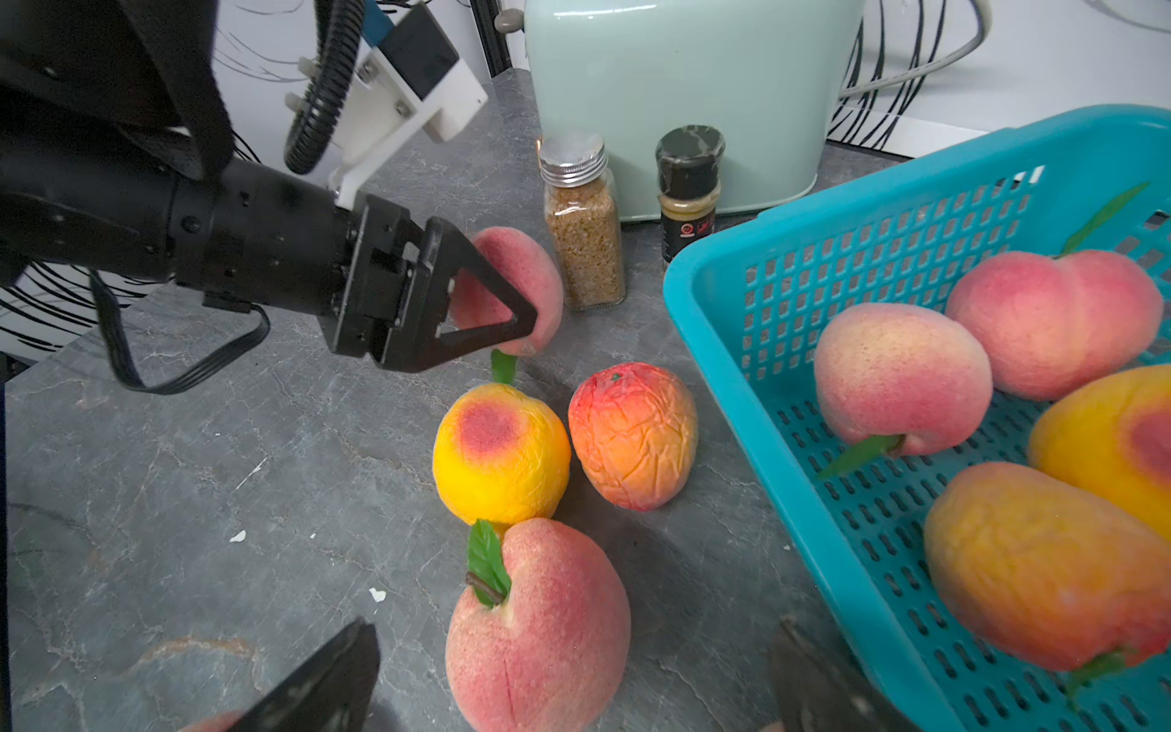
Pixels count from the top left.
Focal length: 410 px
If I put my fingers on the right side of the green leaf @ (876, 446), from the camera's view, are they between the green leaf and the ribbed metal lid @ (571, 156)? no
Counting items across the picture from one side, which side, left or right, should you count from for the ribbed metal lid to be counted before the green leaf? left
If you stood in front of the camera looking at it, would the basket @ (880, 240) be on your left? yes
